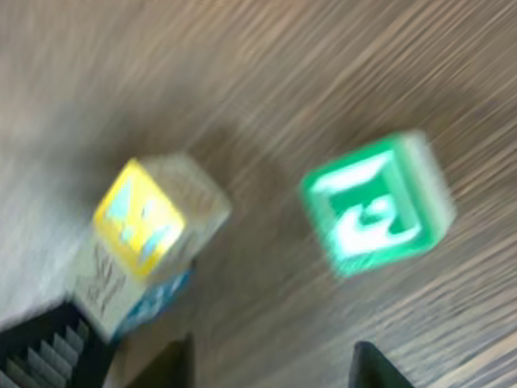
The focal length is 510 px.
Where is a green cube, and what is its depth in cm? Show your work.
Location: (378, 202)
Edge pixels: (357, 151), (403, 257)
Apparent size = sqrt((403 - 357)**2 + (257 - 151)**2) = 116 px
Physical size ~ 2.9 cm
Distance from the camera = focal length * physical size / apparent size = 510 * 2.9 / 116 = 12.8 cm
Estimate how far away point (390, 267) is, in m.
0.161
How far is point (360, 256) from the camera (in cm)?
13.3
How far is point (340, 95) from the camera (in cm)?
16.1
